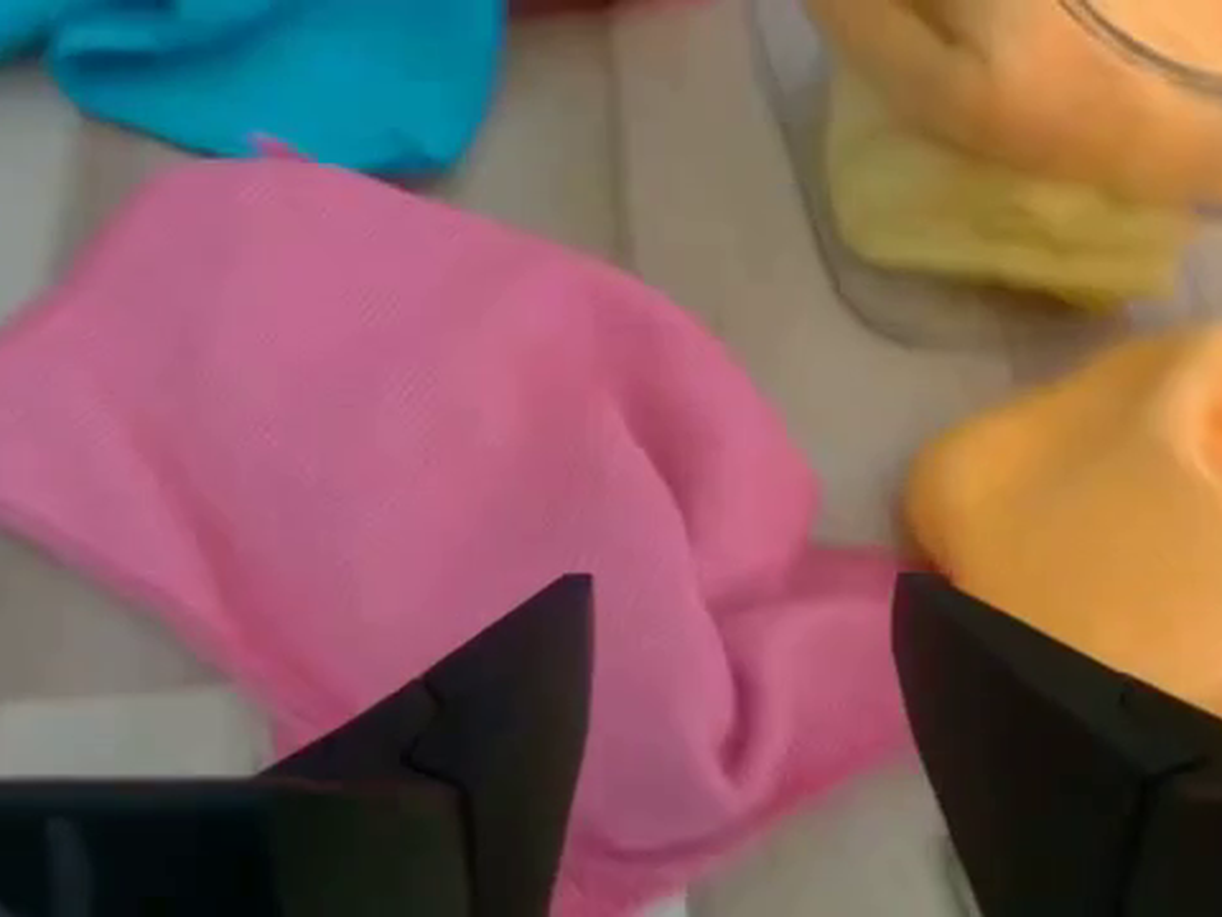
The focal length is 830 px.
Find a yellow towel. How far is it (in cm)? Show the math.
Position in the image: (943, 212)
Edges: (827, 152), (1154, 294)
Size in the image = sqrt((1154 - 827)^2 + (294 - 152)^2) = 357 px
Physical size ≈ 10.6 cm
Distance = focal length * physical size / size in the image = 830 * 10.6 / 357 = 24.6 cm
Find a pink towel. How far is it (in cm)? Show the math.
Position in the image: (337, 416)
Edges: (82, 259), (849, 776)
Size in the image = sqrt((849 - 82)^2 + (776 - 259)^2) = 925 px
Physical size ≈ 19.9 cm
Distance = focal length * physical size / size in the image = 830 * 19.9 / 925 = 17.9 cm
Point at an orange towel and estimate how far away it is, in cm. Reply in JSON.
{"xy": [994, 72], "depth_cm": 18.8}
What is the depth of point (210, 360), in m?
0.171
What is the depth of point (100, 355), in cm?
17.4
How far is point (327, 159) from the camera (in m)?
0.206
